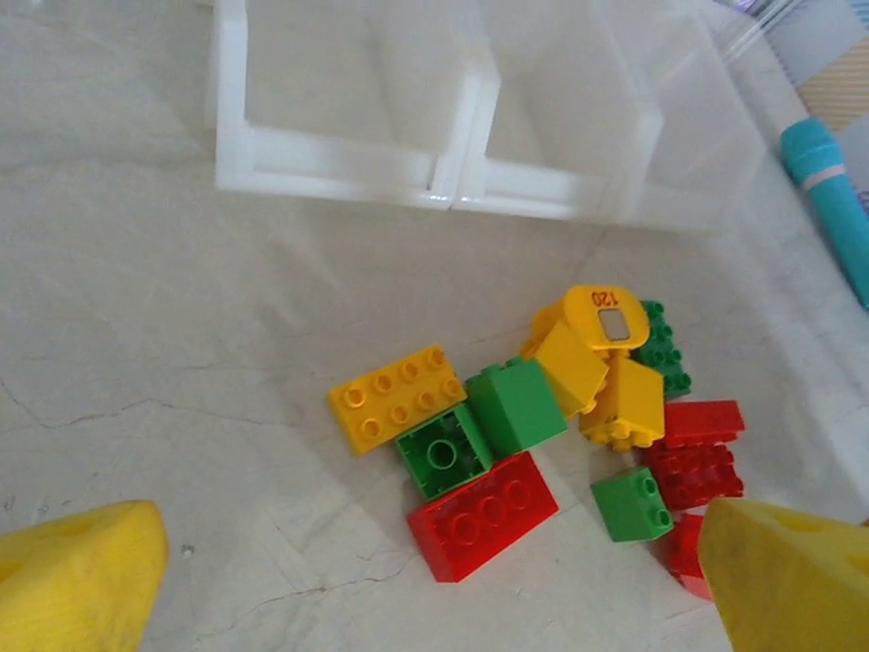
[request] If a robot mixed up left and right and fetched what it thought was the right one of the small green brick seen at (629, 499) and the yellow two-by-four brick seen at (378, 406) in this image, which would it bring, the yellow two-by-four brick seen at (378, 406) or the small green brick seen at (629, 499)?
[reply] the yellow two-by-four brick
[request] Which way, right or left in the image, would the yellow two-by-four brick seen at (378, 406) be shoved if the small green brick seen at (629, 499) were pushed straight into it?
[reply] left
